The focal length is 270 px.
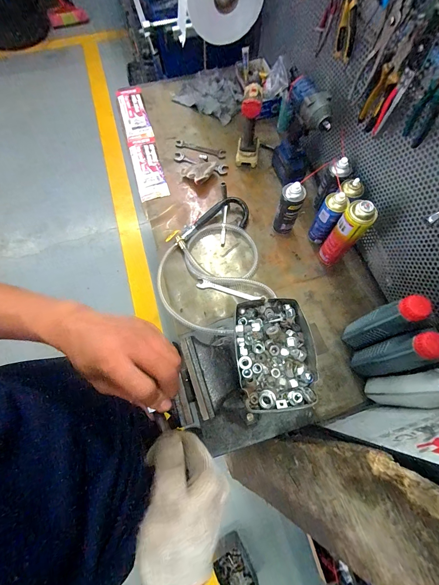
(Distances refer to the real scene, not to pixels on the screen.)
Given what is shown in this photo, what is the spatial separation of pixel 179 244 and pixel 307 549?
4.639ft

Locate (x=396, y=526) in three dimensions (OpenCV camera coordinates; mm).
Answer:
(212, 281, 321)

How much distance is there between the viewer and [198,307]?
77.5 cm

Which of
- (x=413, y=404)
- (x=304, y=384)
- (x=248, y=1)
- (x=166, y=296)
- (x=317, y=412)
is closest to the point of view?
(x=304, y=384)

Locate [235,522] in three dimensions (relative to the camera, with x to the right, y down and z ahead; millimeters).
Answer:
(75, 1083, 1259)

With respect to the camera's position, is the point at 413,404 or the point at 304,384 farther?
the point at 413,404

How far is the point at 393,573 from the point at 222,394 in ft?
1.032

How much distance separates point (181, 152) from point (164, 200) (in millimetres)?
221

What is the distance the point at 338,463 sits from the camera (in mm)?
410

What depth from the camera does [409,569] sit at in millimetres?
314

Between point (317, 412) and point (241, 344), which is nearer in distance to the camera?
point (241, 344)

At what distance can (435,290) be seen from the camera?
604mm

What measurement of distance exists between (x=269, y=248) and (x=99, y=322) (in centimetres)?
64.3

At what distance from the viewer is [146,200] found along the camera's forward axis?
3.029ft

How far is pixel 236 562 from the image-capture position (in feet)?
3.721

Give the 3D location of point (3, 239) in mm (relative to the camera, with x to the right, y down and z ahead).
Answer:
(-1391, -344, 1725)

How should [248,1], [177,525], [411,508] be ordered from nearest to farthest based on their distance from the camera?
[177,525] < [411,508] < [248,1]

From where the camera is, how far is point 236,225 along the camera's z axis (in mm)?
865

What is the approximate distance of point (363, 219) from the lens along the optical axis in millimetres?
625

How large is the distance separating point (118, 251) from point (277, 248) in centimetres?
121.5

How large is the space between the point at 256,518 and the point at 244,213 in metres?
1.364

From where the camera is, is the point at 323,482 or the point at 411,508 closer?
the point at 411,508

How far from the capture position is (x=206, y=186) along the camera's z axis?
3.114 ft
